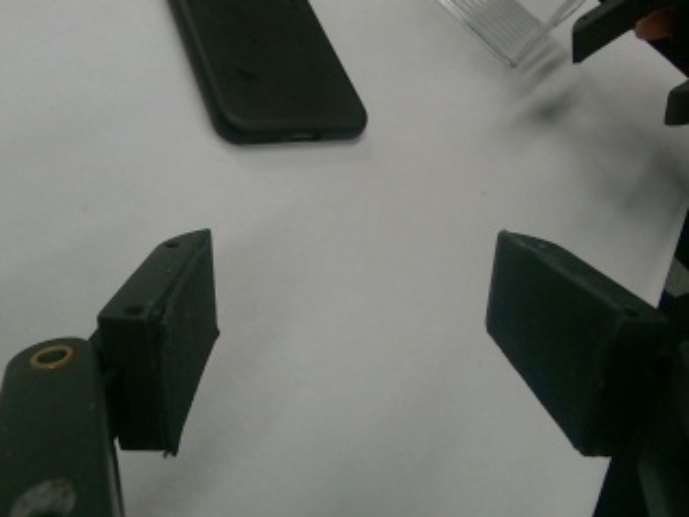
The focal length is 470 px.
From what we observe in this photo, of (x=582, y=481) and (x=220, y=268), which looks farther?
(x=582, y=481)

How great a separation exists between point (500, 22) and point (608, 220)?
0.571 ft

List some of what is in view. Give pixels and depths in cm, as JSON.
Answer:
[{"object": "phone", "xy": [268, 67], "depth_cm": 21.4}]

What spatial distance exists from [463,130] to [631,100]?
213 millimetres

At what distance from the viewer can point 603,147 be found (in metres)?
0.34

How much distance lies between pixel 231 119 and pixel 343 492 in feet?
0.48

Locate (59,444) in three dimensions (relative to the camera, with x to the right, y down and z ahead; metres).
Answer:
(-0.032, 0.021, 0.049)

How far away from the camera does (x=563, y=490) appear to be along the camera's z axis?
190 mm

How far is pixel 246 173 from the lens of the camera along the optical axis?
192 mm

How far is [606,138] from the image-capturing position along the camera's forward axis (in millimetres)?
349

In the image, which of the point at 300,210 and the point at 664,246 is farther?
the point at 664,246

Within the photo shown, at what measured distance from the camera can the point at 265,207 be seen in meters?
0.19

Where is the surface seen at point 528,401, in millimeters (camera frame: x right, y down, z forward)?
(77, 60, 203)

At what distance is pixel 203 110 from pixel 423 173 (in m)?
0.11

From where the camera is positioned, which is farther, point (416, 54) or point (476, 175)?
point (416, 54)

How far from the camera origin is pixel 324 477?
15.0cm

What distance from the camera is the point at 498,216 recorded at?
0.25 meters

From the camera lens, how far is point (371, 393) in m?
0.17
